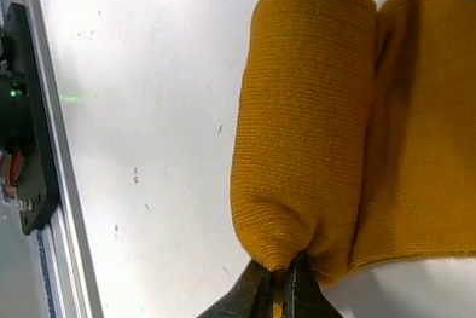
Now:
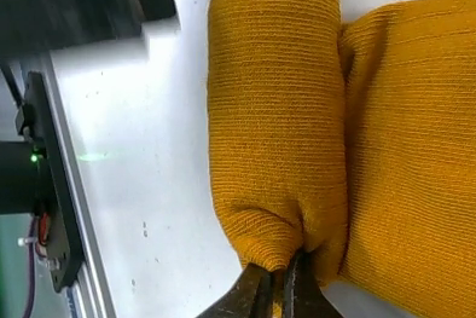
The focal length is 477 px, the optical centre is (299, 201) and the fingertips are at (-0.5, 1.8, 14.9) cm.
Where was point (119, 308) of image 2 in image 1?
[96, 254]
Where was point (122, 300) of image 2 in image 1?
[102, 246]
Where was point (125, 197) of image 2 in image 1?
[114, 141]
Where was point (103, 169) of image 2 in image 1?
[91, 112]
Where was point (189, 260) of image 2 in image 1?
[184, 208]
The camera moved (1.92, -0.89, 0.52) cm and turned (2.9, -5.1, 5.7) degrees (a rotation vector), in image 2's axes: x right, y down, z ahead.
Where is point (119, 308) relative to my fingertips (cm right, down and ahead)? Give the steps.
Same point in image 1: (96, 254)
Lens distortion: small
Corrected for the turn = (96, 254) rotated by (-2.9, 5.1, -5.7) degrees = (150, 294)
Shift in x = 150 - 119 = 31 px
Pixels from centre = 150 - 299 = -149 px
Depth = (focal length * move right - pixels from centre * move ahead) / shift = (477 * 1.92 - (-149) * 0.52) / 31 = (915.84 - (-77.48)) / 31 = 993.32 / 31 = 32.0 cm
Right of the camera ≈ -12.3 cm
Down from the camera ≈ 7.3 cm
From the fingertips = (right, down, depth) - fingertips = (-12.3, 7.3, 32.0) - (-0.5, 1.8, 14.9) = (-11.8, 5.5, 17.1) cm
Between the fingers? no
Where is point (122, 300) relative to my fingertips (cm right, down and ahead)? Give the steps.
Same point in image 1: (102, 246)
Lens distortion: small
Corrected for the turn = (102, 246) rotated by (-2.9, 5.1, -5.7) degrees = (155, 286)
Shift in x = 155 - 122 = 33 px
Pixels from centre = 155 - 299 = -144 px
Depth = (focal length * move right - pixels from centre * move ahead) / shift = (477 * 1.92 - (-144) * 0.52) / 33 = (915.84 - (-74.88)) / 33 = 990.72 / 33 = 30.0 cm
Right of the camera = (x - centre x) * depth / focal length = (122 - 299) * 30.0 / 477 = -11.1 cm
Down from the camera = (y - centre y) * depth / focal length = (300 - 201) * 30.0 / 477 = 6.2 cm
From the fingertips = (right, down, depth) - fingertips = (-11.1, 6.2, 30.0) - (-0.5, 1.8, 14.9) = (-10.6, 4.4, 15.1) cm
Between the fingers? no
